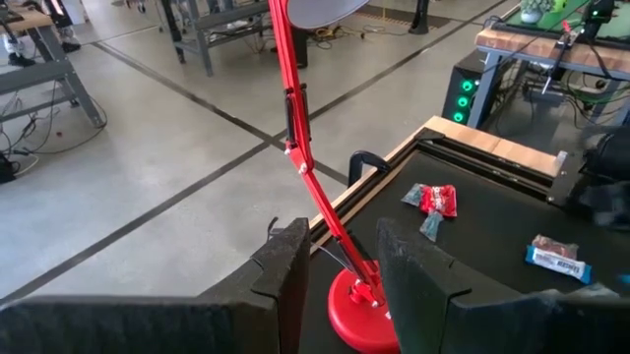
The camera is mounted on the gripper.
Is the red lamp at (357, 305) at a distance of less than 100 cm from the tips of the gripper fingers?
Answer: Yes
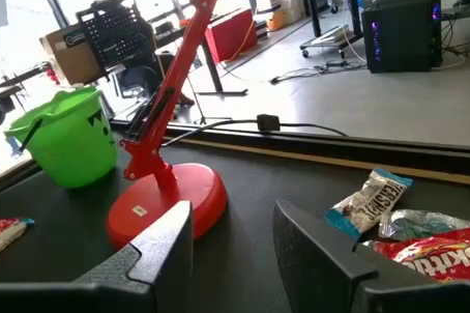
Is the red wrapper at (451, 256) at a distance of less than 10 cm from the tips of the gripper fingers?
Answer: No
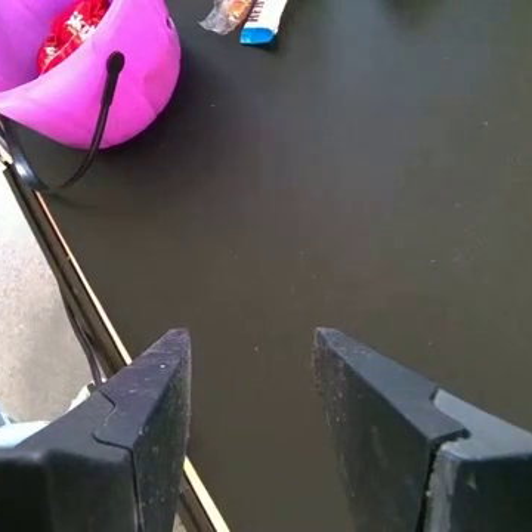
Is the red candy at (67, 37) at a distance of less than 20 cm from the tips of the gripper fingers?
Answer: No
